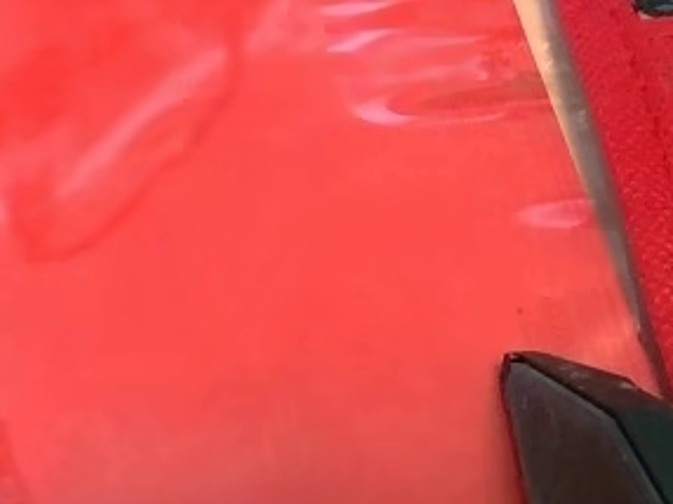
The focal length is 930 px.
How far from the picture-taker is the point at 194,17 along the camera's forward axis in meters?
0.179

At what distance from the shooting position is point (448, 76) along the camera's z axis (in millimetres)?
168

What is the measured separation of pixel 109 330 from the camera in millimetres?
146

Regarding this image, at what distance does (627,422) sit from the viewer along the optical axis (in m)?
0.104

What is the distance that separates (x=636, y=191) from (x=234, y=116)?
0.067m

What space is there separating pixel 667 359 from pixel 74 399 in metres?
0.084

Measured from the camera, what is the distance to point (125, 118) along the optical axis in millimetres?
168

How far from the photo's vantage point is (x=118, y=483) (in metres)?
0.132

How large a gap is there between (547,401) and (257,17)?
3.69 inches

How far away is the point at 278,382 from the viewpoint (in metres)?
0.140

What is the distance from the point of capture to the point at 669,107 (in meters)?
0.153

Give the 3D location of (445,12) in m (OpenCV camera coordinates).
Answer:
(0.018, -0.041, 0.174)

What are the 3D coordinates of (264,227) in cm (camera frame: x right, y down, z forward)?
(-1.2, -0.4, 15.5)

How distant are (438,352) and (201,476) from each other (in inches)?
1.55

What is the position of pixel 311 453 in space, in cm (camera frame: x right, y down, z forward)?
(-0.4, 2.9, 13.4)

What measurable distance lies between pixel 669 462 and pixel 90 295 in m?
0.091

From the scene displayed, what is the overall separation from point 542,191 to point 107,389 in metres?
0.075

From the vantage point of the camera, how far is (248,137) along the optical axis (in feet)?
0.544
